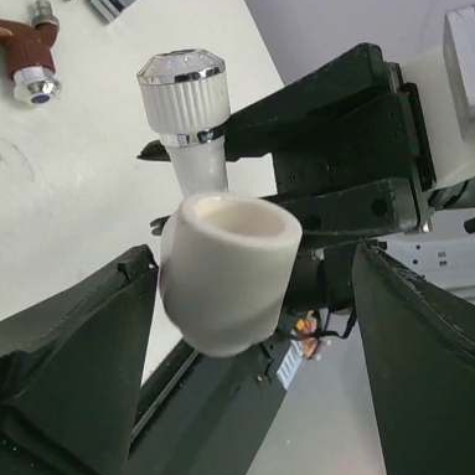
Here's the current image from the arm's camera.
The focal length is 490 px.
I need to move sideways to line up with the fitting at pixel (27, 44), and the move is 18.9 cm left.
Moving straight along its axis, the tool tip reaches the level of the fitting at pixel (27, 44) after 26.6 cm.
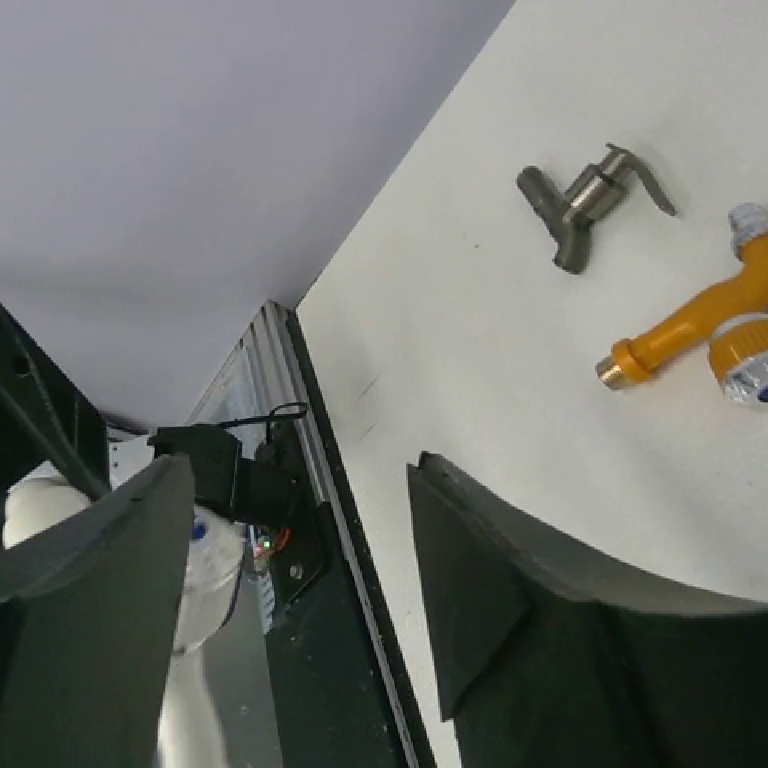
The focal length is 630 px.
I need to move sideways to line up with the orange faucet, and the move is 20.4 cm right.
Moving straight along its axis, the tool tip reaches the level of the orange faucet after 10.5 cm.
